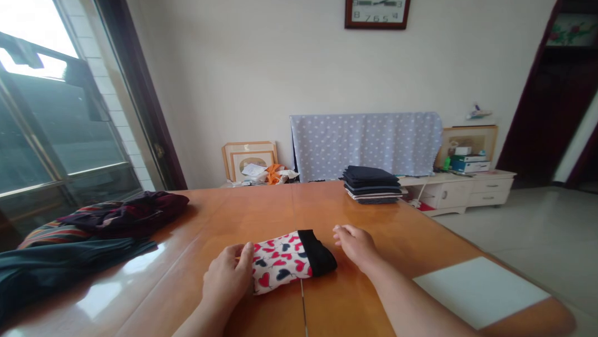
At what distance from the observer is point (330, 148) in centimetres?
149.7

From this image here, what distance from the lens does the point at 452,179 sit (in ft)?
5.457

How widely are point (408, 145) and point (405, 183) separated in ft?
1.474

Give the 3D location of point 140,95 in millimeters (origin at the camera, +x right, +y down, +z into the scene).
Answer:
(-1041, -643, 1197)

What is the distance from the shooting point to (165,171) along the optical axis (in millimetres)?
1475

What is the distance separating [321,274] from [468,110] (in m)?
2.387

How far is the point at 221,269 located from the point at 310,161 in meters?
1.242

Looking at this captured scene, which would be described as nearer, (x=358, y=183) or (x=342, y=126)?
(x=358, y=183)

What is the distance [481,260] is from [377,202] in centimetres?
33.4

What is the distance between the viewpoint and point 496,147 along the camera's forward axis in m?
2.008

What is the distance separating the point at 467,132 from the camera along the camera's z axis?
1.973 m

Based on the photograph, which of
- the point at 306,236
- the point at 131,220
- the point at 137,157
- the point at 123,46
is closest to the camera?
the point at 306,236

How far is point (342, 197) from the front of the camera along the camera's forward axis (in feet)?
2.642

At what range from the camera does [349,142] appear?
1504 millimetres

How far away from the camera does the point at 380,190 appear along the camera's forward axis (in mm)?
675

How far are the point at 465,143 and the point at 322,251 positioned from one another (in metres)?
2.500

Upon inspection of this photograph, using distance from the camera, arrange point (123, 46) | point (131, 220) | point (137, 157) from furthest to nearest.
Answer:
point (137, 157) → point (123, 46) → point (131, 220)

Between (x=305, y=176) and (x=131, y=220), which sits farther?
(x=305, y=176)

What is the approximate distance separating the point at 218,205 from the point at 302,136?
2.993 feet

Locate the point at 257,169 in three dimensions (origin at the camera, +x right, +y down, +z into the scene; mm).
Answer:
(-372, 8, 1630)

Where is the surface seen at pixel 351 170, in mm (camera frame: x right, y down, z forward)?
(223, 10, 747)

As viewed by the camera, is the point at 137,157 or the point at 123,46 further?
the point at 137,157

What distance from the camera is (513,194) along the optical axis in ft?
6.065
